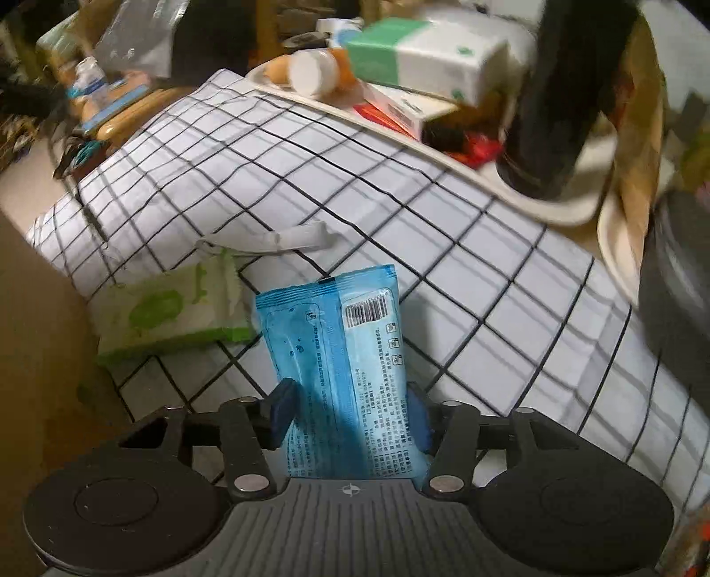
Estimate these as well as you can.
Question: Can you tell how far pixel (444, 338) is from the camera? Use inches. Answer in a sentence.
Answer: Pixel (444, 338) sits 7.4 inches from the camera.

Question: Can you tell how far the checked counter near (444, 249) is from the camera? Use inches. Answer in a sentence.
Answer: The checked counter near (444, 249) sits 8.5 inches from the camera.

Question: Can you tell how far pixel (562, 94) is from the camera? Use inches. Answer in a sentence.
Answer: Pixel (562, 94) sits 6.1 inches from the camera.

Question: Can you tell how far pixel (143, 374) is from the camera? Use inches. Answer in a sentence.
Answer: Pixel (143, 374) sits 7.3 inches from the camera.

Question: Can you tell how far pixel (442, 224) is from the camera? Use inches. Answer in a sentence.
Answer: Pixel (442, 224) sits 8.9 inches from the camera.

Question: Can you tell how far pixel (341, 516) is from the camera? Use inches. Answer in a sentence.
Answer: Pixel (341, 516) sits 2.0 inches from the camera.

